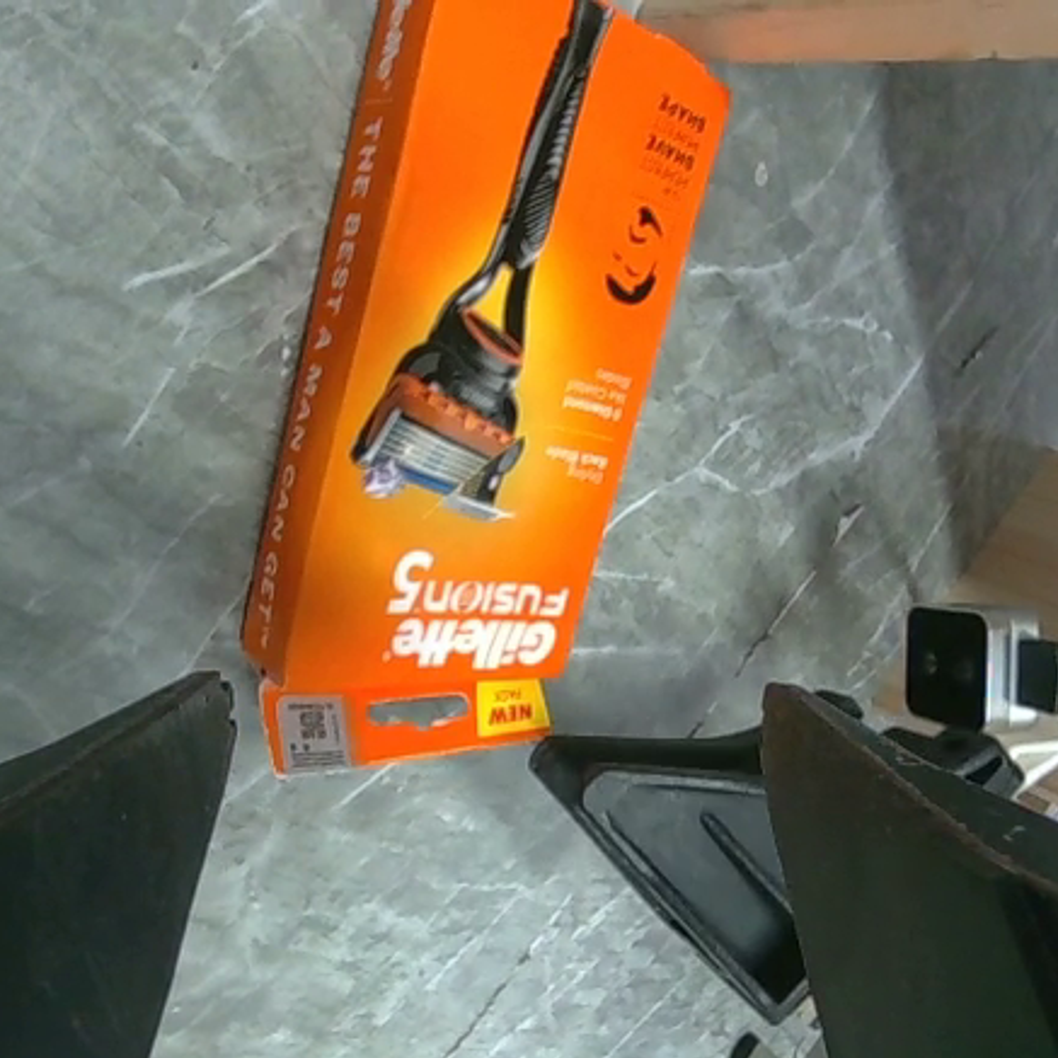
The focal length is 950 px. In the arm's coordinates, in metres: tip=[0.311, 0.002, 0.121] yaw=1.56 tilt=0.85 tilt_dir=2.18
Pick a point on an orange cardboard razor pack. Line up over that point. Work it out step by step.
Orange cardboard razor pack: pixel (526, 163)
Where the gripper would land: (190, 514)
Error right in the image ≈ 0.080 m
Error up in the image ≈ 0.076 m
Image right, in the arm's axes = (cos(yaw), sin(yaw)) = (cos(1.56), sin(1.56)) = (0.011, 1.000)
Image up, in the arm's axes = (-sin(yaw), cos(yaw)) = (-1.000, 0.011)
Move = error right * image right + error up * image up = 0.080 * (0.011, 1.000) + 0.076 * (-1.000, 0.011) = (-0.075, 0.081) m
Goal = tip + move = (0.311, 0.002) + (-0.075, 0.081) = (0.236, 0.083) m
Distance to move = sqrt((-0.075)^2 + 0.081^2) = 0.110 m
Lined up already (within 0.02 m)? 0.110 >= 0.02, so no
